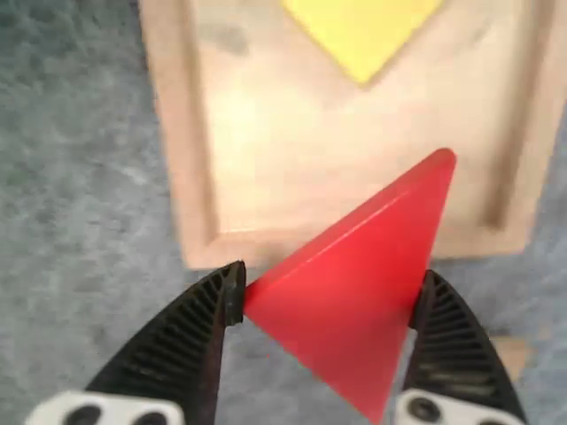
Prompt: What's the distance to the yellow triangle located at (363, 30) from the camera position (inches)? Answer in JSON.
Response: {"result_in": 4.6}

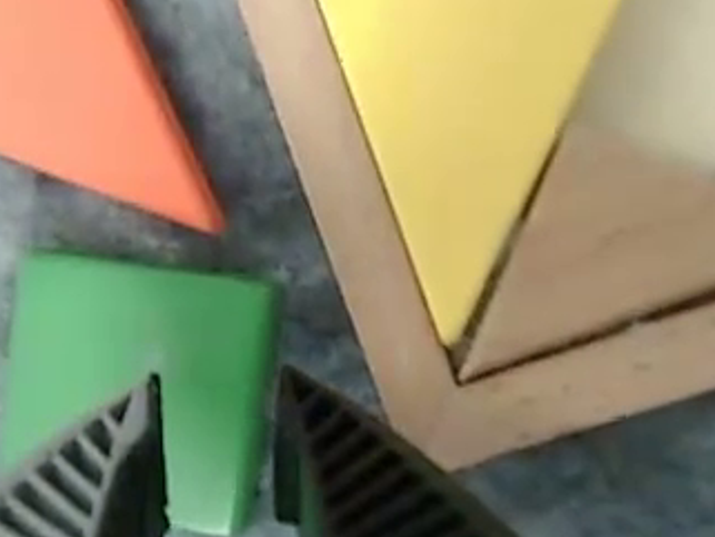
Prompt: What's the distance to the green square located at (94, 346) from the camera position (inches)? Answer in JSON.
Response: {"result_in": 5.3}

